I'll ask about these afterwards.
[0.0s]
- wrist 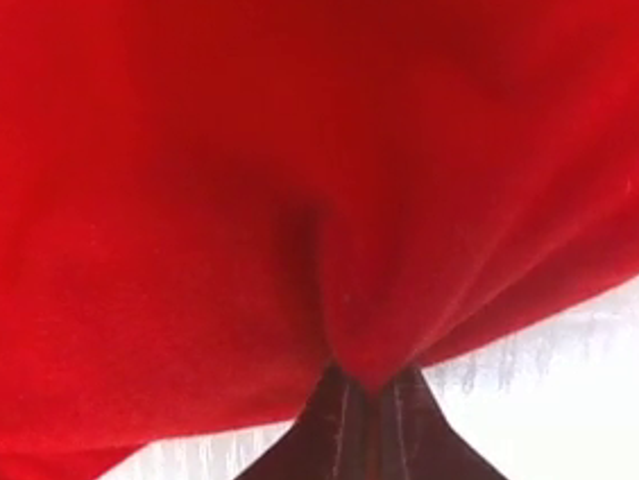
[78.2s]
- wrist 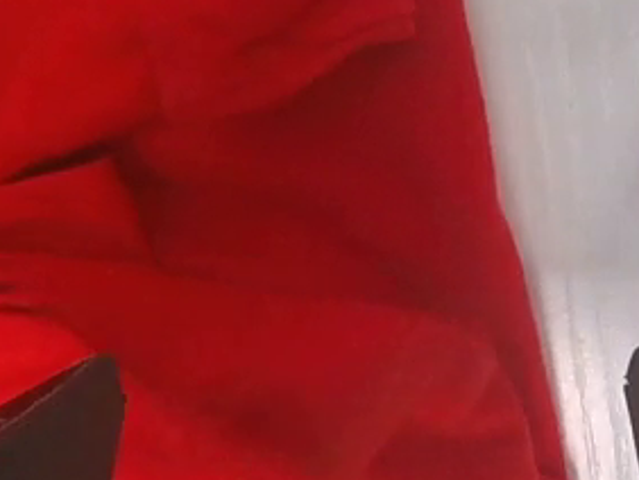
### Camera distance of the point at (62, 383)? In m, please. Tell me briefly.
That's 0.131 meters.

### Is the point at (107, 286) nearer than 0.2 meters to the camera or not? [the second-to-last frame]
Yes

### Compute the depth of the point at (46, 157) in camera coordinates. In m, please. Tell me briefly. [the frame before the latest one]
0.139 meters.

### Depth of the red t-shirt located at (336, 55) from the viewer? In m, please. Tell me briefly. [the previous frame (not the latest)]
Somewhere near 0.126 meters.

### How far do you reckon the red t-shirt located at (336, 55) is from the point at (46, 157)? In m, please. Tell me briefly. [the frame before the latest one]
~0.048 meters

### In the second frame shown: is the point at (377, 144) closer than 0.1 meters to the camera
No

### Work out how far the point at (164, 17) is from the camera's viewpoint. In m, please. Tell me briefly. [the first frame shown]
Somewhere near 0.128 meters.

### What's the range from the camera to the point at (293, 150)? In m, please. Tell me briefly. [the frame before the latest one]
Estimated at 0.132 meters.

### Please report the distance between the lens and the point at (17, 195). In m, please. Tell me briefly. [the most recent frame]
Around 0.204 meters.

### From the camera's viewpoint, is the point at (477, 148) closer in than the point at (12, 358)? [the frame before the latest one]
Yes

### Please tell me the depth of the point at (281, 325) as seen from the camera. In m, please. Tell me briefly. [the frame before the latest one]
That's 0.141 meters.

